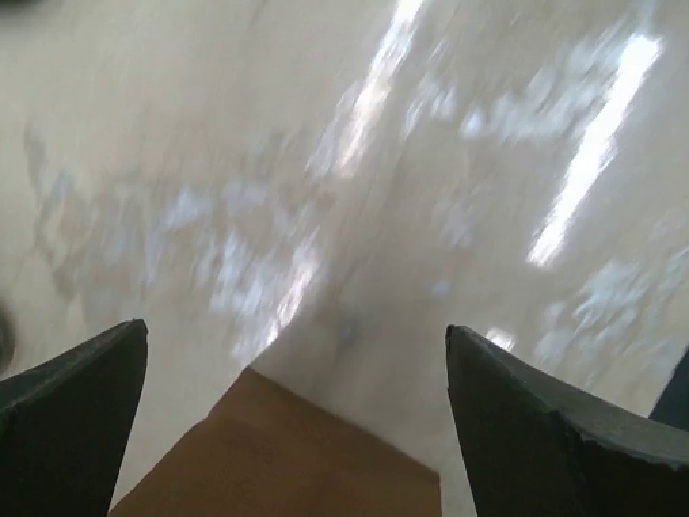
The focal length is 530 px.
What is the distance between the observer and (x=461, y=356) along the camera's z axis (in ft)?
0.430

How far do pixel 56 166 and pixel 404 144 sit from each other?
18.4cm

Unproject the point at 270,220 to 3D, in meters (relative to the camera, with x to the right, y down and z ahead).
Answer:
(-0.036, -0.019, 0.258)

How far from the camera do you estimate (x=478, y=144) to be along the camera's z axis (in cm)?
23.7

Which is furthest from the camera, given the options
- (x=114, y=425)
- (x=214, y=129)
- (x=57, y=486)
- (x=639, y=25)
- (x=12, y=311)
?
(x=12, y=311)

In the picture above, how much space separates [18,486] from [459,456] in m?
0.220

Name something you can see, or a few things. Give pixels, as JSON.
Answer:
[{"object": "brown bag", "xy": [288, 483]}]

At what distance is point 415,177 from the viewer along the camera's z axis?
244mm

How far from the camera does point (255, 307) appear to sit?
268mm

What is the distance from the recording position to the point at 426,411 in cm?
26.2

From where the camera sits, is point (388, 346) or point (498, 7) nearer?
point (498, 7)

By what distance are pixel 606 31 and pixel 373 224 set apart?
0.128 meters

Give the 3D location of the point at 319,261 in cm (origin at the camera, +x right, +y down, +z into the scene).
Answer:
(-1.2, 0.1, 25.8)

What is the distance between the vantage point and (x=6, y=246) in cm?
28.6

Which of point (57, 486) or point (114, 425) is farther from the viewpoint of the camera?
point (114, 425)

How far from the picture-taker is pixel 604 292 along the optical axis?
239 millimetres

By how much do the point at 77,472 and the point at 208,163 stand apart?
18.0 cm

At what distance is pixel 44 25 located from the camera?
26.0 centimetres
